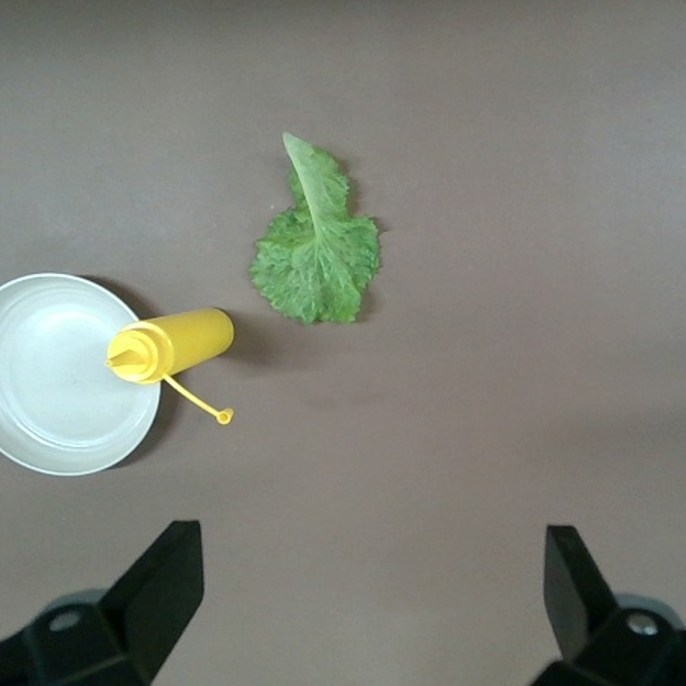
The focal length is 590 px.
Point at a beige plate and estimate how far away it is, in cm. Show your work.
Pixel: (50, 376)
Opposite edges: (20, 277), (90, 472)
Apparent size = √((90 - 20)² + (472 - 277)²) = 207 px
Physical size ≈ 19.8 cm
Distance = focal length · physical size / apparent size = 590 · 19.8 / 207 = 56.4 cm
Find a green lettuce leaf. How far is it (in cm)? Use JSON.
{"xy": [318, 246], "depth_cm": 53.8}
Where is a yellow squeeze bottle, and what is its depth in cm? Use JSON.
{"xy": [171, 341], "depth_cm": 43.8}
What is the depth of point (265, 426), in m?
0.58
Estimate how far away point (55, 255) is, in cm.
56.7
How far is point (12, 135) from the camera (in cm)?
55.3
